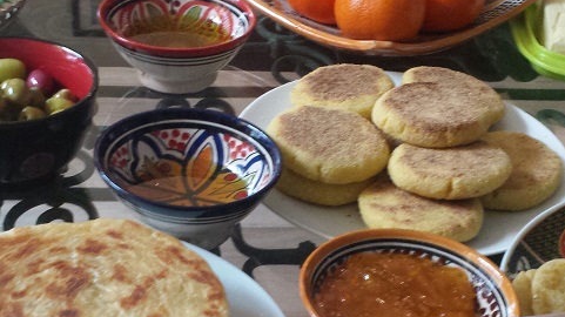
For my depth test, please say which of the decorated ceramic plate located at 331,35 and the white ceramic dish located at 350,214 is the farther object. The decorated ceramic plate.
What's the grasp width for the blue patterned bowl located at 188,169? 0.111m.
